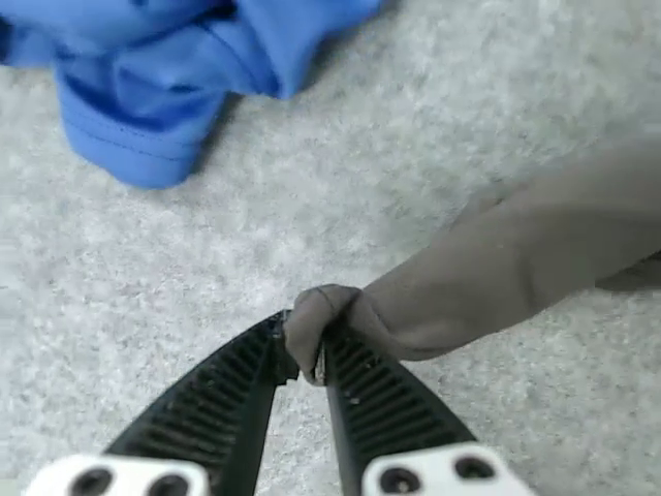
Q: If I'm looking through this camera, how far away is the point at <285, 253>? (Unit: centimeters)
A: 18.5 centimeters
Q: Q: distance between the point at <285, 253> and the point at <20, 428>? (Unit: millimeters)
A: 144 millimeters
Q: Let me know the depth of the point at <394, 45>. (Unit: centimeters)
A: 16.7 centimeters
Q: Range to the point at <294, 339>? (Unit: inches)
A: 4.6 inches
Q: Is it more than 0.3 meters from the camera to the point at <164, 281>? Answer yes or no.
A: no
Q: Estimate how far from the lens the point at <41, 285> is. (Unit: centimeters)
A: 19.3 centimeters
